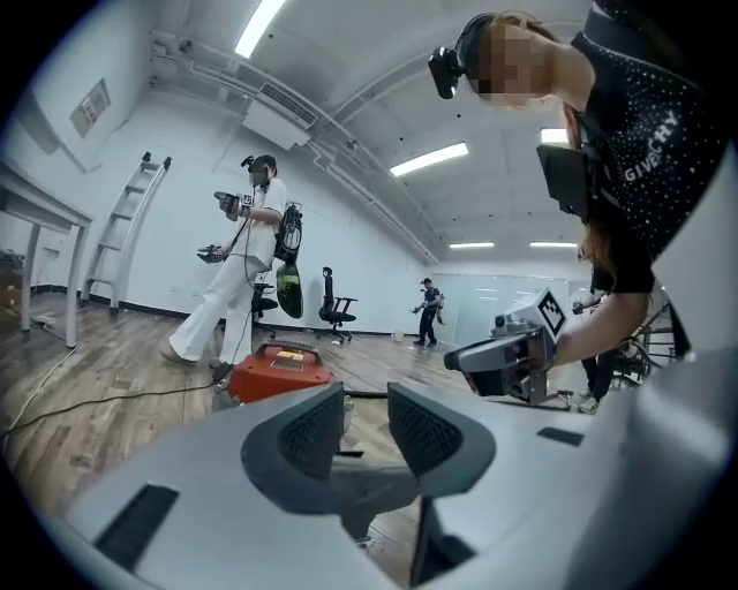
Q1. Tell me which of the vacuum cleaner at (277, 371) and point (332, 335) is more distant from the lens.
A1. point (332, 335)

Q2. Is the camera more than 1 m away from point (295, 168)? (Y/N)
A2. Y.

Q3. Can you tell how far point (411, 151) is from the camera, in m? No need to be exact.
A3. 2.8

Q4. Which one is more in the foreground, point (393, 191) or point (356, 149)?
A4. point (356, 149)

